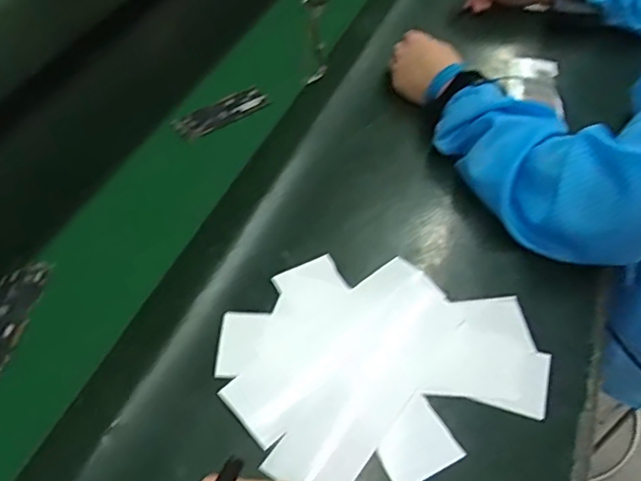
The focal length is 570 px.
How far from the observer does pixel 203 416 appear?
17.72 inches

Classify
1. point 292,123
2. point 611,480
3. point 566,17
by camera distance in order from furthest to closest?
point 611,480 → point 566,17 → point 292,123

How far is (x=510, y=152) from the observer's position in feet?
1.895

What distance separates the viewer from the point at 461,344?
0.509 m

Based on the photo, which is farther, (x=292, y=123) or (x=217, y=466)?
(x=292, y=123)

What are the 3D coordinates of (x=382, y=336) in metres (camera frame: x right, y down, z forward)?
(0.056, 0.086, 0.519)

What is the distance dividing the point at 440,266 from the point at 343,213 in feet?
0.369

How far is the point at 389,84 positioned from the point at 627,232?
1.113ft

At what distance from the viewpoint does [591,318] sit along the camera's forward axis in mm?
534

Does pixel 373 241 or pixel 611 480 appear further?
pixel 611 480

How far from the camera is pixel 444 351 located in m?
0.507

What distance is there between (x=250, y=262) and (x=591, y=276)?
32.5cm

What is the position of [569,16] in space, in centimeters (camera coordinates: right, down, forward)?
(33.8, -30.5, 80.1)

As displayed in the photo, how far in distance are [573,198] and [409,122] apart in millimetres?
241

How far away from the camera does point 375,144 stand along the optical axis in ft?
2.187

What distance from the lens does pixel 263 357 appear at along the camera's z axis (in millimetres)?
501

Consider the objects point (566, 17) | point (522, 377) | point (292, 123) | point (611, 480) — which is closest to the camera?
point (522, 377)

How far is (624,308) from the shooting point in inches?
28.54

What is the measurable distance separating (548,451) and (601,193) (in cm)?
22.1

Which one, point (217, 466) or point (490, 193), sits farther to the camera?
point (490, 193)

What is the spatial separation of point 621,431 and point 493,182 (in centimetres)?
75.5

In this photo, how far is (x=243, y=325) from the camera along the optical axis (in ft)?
1.676

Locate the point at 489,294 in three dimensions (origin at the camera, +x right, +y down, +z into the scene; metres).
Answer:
(0.156, 0.050, 0.539)
